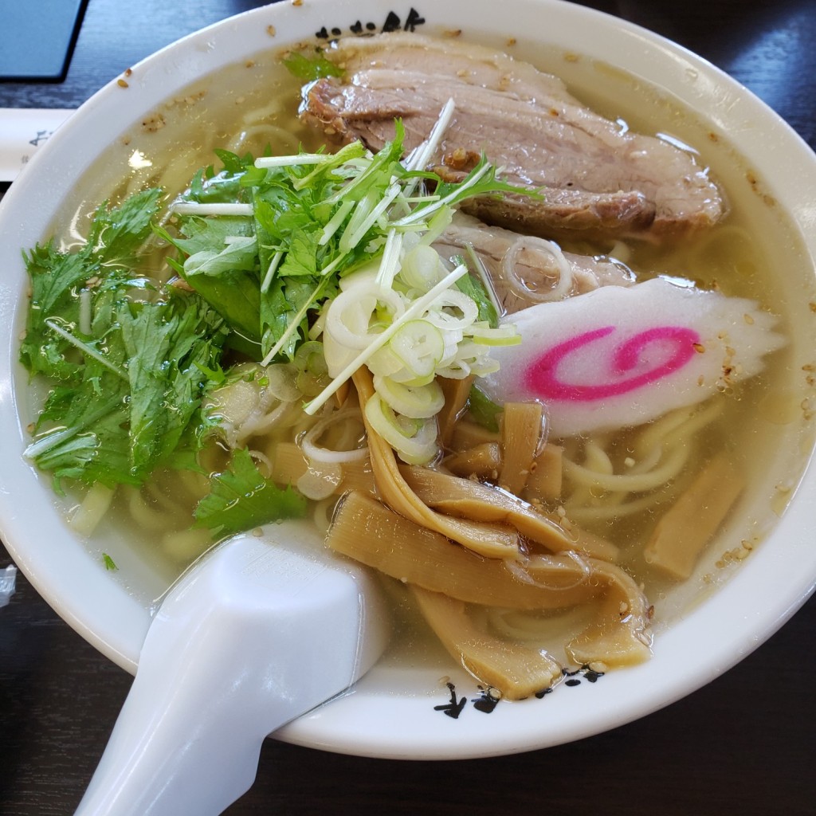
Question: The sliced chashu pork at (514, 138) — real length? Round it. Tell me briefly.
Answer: It's about 4 inches long.

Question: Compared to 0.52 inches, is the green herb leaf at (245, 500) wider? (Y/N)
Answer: Y.

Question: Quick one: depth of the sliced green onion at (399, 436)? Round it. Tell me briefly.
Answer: Roughly 8 inches from the viewpoint.

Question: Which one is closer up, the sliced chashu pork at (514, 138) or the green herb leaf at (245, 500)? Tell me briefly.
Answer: Going with the green herb leaf.

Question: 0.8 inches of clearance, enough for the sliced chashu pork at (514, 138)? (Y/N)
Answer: N.

